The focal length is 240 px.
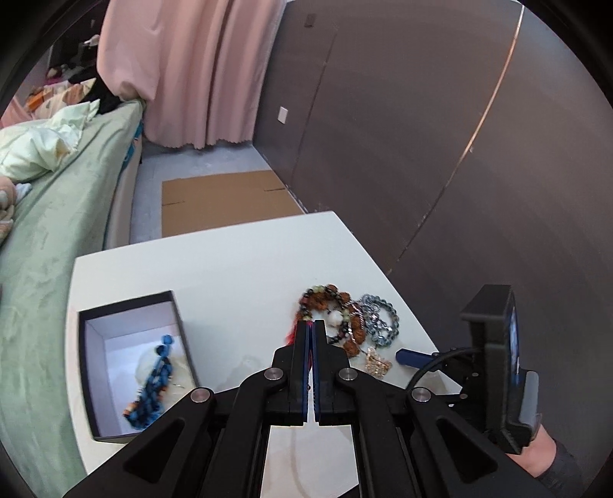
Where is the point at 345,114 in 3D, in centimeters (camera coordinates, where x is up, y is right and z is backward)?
(58.3, 14.1, -76.3)

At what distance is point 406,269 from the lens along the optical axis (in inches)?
27.90

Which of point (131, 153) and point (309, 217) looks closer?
point (309, 217)

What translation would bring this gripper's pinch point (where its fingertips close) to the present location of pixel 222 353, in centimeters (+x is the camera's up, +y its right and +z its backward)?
(-5.3, -8.7, -8.4)

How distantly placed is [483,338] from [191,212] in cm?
111.9

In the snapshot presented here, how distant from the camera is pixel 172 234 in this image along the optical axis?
86.1 cm

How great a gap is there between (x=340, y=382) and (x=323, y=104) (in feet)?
3.513

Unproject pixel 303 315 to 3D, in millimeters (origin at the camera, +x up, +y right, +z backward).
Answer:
(-54, -5, -253)

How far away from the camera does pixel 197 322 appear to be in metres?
0.228

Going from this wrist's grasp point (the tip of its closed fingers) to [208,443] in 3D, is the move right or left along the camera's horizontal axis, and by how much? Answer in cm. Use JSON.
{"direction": "left", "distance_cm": 3.0}

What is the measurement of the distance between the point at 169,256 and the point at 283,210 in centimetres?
90.4

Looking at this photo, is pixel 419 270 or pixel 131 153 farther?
pixel 131 153

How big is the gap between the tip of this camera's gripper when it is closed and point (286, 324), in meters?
0.132

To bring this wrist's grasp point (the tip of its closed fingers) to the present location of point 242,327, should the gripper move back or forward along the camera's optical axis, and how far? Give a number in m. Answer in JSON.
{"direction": "forward", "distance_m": 0.109}

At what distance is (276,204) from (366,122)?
0.613m

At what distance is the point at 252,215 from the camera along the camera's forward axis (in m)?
1.057

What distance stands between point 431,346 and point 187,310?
0.308 meters

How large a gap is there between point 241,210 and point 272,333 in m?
0.925

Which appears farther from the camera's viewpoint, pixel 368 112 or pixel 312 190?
pixel 312 190

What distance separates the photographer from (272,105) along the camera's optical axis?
120.9cm

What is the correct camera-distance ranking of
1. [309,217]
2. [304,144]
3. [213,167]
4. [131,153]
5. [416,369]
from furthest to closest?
[213,167]
[304,144]
[131,153]
[309,217]
[416,369]

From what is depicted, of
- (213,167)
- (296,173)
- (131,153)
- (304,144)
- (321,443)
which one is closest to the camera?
(321,443)

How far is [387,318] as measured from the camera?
0.293m

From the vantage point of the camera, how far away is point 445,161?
0.504 m

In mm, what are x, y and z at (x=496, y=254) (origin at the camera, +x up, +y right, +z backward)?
(29, 459, -440)

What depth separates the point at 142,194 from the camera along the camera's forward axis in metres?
0.978

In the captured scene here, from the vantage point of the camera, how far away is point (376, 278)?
33.4 centimetres
